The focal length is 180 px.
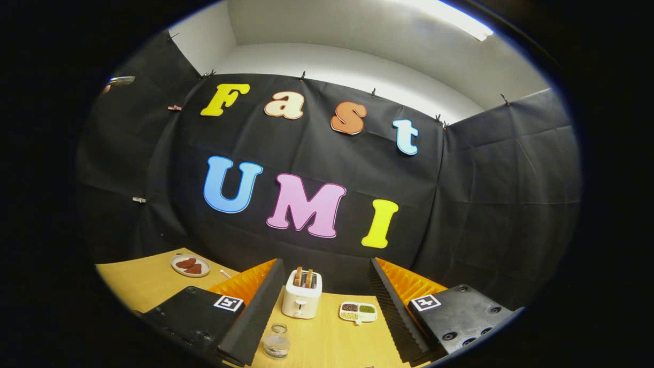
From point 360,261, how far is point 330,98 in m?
1.066

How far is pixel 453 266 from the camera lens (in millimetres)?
632

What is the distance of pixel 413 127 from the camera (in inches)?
38.46

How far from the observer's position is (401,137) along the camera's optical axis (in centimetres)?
94.7

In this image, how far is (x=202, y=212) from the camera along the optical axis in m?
0.762

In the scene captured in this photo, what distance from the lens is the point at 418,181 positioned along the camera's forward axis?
90.6cm

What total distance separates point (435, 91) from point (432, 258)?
179.1 cm

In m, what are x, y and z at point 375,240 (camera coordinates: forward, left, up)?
(0.822, -0.247, -0.330)

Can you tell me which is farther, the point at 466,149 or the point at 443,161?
the point at 443,161

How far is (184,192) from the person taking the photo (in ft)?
2.508

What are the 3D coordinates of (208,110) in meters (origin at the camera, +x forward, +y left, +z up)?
(0.856, 0.772, 0.559)

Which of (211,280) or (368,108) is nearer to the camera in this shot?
(211,280)

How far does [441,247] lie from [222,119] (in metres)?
1.525

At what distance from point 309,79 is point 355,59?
79.5 cm

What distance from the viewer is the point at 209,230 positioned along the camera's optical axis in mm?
751

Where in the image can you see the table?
[324, 343]

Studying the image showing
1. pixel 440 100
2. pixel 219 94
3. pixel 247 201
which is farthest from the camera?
pixel 440 100

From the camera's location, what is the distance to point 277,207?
80.0 cm
